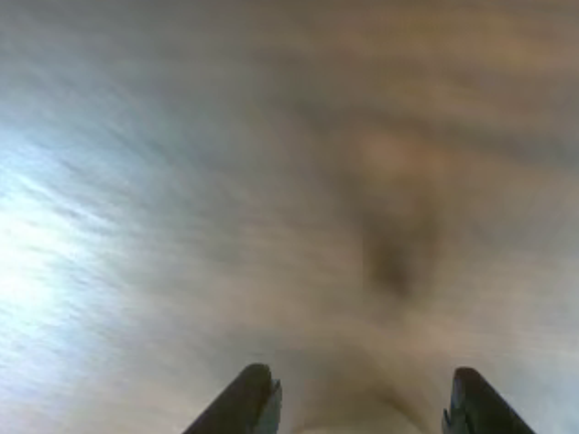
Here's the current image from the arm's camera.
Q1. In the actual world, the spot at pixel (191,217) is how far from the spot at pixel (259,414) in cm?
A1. 3.8 centimeters

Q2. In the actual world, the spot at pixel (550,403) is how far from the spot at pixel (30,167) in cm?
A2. 10.6 centimeters

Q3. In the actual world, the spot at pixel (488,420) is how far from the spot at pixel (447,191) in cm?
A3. 3.6 centimeters

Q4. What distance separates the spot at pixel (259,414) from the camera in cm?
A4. 8.6 centimeters

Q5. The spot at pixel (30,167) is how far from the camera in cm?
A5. 11.2 centimeters

